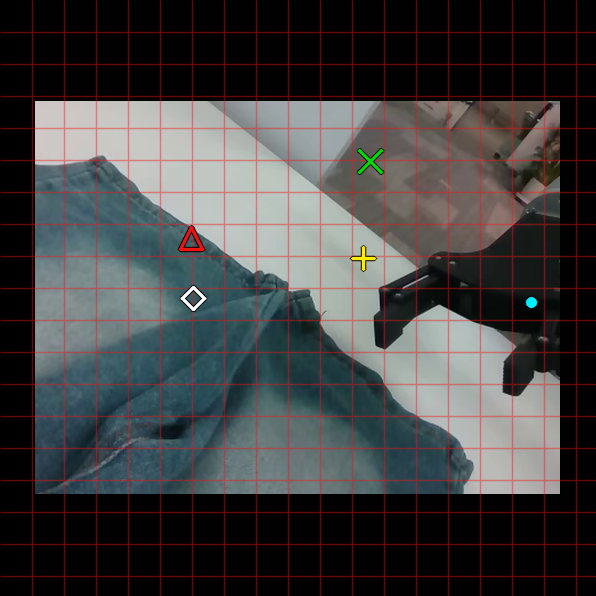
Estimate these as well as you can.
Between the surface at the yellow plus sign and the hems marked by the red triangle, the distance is 24.9 centimeters.
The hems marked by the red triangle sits 49.0 centimeters from the camera.
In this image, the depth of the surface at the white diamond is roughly 43.2 centimeters.
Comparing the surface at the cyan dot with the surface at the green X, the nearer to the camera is the surface at the cyan dot.
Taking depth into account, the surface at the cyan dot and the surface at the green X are 387.4 centimeters apart.
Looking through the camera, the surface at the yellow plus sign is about 69.5 centimeters away.
